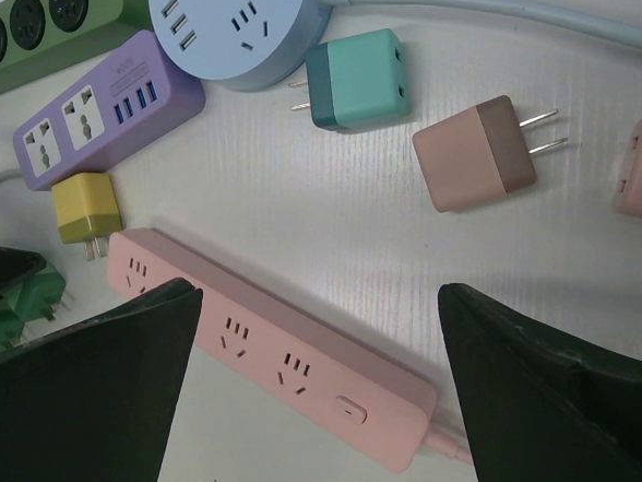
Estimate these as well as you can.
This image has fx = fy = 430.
Question: To switch this shot from landscape to portrait, suppose you rotate it a quarter turn to the left, counterclockwise. Would the green block at (117, 13) then sit above or below the teal plug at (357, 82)?
Answer: below

Question: Working rightmost-first in the camera view, which should be grasped before the other, the green block at (117, 13) or the teal plug?
Answer: the teal plug

